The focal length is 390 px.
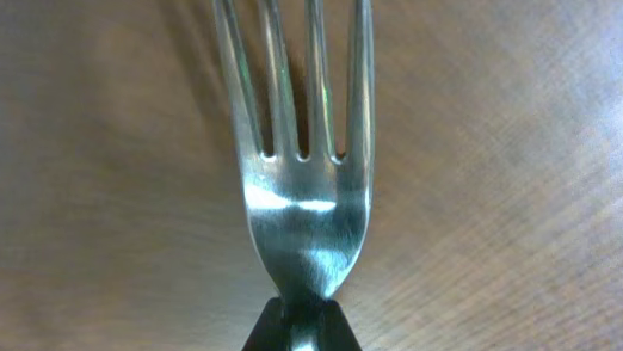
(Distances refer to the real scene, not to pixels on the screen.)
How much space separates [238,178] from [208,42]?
0.030 meters

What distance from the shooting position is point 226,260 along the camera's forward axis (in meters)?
0.100

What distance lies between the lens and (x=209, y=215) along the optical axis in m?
0.095

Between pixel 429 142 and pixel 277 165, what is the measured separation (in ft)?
0.103

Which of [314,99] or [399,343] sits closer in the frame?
[314,99]

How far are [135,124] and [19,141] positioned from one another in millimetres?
35

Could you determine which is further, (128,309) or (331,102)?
(128,309)

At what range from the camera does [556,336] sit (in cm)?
9.3

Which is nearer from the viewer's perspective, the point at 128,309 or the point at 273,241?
the point at 273,241

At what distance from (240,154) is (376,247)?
0.038 metres

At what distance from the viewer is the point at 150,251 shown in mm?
103

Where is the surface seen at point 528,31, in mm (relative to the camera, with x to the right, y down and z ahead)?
(38, -25, 68)

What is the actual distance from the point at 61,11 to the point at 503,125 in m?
0.093

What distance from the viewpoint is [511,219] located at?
82 millimetres

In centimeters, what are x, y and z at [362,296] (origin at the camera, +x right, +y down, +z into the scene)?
(1.3, 3.0, 9.7)

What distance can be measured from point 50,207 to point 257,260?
5.9 cm

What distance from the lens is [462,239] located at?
0.283 feet

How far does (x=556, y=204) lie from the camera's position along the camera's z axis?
0.079 metres

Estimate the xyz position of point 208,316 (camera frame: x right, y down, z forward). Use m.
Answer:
(-0.030, 0.040, 0.110)

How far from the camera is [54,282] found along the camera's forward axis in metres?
0.115

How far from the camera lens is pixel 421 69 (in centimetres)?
7.3
